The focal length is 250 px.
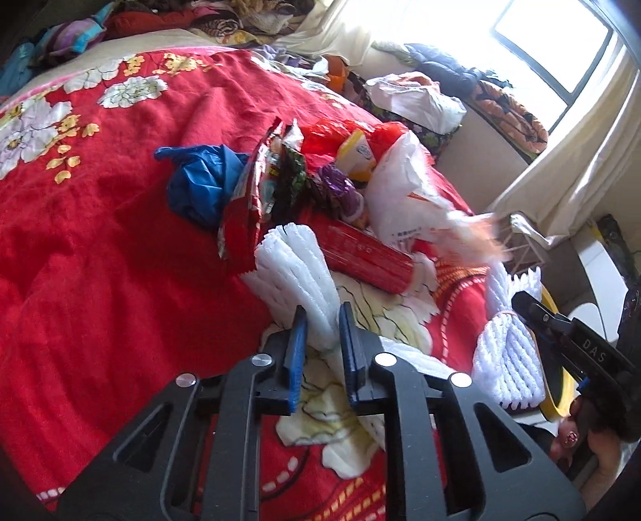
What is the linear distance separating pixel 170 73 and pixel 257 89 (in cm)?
15.8

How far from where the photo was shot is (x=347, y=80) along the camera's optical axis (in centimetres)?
131.2

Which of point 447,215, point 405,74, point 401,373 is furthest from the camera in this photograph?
point 405,74

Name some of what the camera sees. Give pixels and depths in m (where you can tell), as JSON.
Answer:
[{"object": "yellow bin", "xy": [554, 405]}, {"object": "white foam net", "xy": [296, 273]}, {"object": "red flowered blanket", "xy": [100, 240]}, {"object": "red tube", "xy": [369, 256], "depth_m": 0.163}, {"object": "white plastic bag", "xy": [405, 188], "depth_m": 0.150}, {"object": "blue bag", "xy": [204, 184], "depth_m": 0.117}]

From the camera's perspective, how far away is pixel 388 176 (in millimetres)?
157

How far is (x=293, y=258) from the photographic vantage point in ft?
0.371

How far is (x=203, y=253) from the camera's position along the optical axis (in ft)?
0.401

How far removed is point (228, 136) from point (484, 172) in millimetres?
1479

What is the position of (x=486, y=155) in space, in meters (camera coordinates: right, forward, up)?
(0.971, 1.108, 0.581)

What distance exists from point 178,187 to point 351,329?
0.366 feet

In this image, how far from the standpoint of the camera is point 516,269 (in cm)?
99.7

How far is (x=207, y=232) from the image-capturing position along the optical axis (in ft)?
0.417

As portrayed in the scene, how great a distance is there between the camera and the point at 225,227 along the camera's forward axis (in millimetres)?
115

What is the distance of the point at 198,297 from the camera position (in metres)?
0.113

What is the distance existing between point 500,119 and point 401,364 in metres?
1.555

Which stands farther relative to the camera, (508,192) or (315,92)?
(508,192)

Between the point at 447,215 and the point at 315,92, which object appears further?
the point at 315,92

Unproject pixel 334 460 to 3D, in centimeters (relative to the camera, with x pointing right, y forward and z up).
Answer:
(0.7, 9.1, -10.2)
